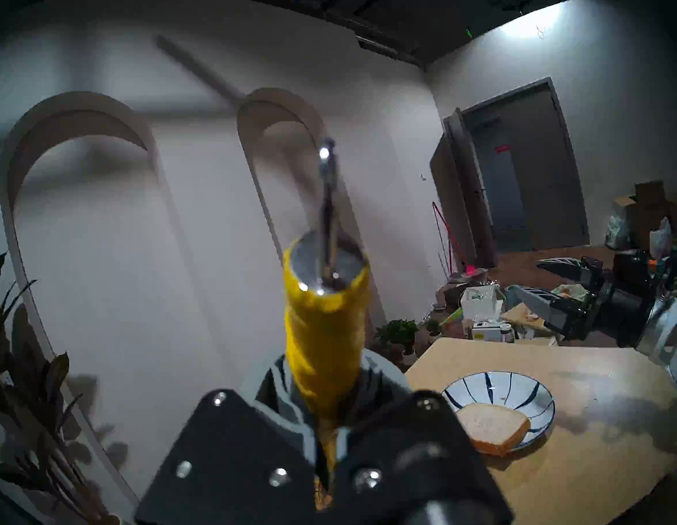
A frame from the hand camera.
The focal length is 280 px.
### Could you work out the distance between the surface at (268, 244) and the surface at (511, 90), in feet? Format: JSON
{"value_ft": 12.6}

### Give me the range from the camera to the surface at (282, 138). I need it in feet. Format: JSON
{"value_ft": 6.9}

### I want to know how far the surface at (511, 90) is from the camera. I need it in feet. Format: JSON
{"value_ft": 10.9}

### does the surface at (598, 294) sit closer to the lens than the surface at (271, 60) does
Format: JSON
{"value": true}

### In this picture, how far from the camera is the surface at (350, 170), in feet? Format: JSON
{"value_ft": 7.5}

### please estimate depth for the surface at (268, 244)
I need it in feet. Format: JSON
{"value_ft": 5.6}

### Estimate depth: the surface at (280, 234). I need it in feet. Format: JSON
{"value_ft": 6.5}

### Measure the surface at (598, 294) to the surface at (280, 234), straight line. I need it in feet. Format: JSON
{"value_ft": 6.1}

